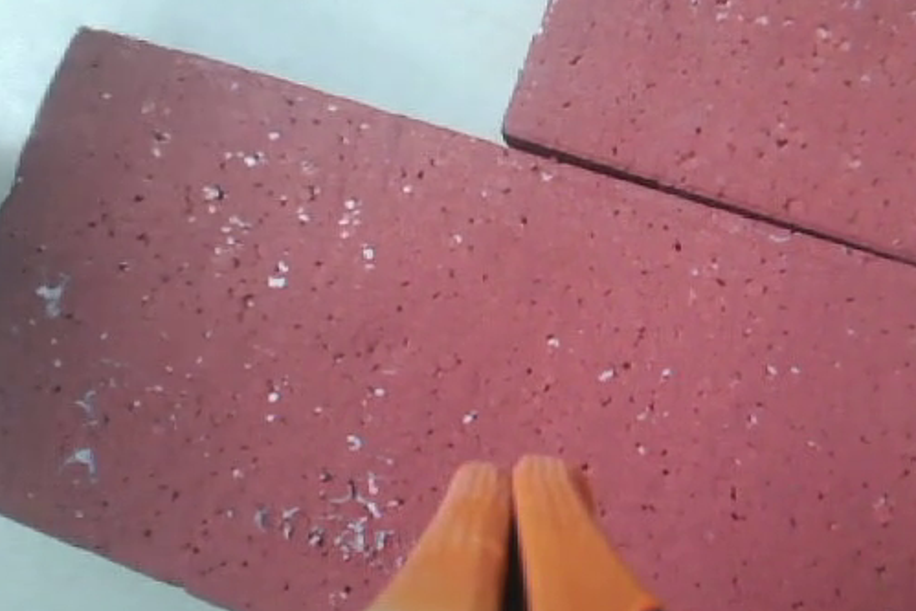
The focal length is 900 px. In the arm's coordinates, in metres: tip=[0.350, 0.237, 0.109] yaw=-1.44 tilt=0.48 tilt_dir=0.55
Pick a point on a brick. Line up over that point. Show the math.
Brick: pixel (268, 299)
Going straight down, the gripper lands at: (584, 466)
Gap right in the image ≈ -0.074 m
Gap up in the image ≈ 0.036 m
Image right, in the arm's axes = (cos(yaw), sin(yaw)) = (cos(-1.44), sin(-1.44)) = (0.130, -0.991)
Image up, in the arm's axes = (-sin(yaw), cos(yaw)) = (0.991, 0.130)
Move = gap right · image right + gap up · image up = -0.074 · (0.130, -0.991) + 0.036 · (0.991, 0.130) = (0.026, 0.078) m
Target = tip + move = (0.350, 0.237) + (0.026, 0.078) = (0.376, 0.315) m
Distance to move = √(0.026² + 0.078²) = 0.082 m
Already lined up (within 0.02 m)? 0.082 ≥ 0.02, so no
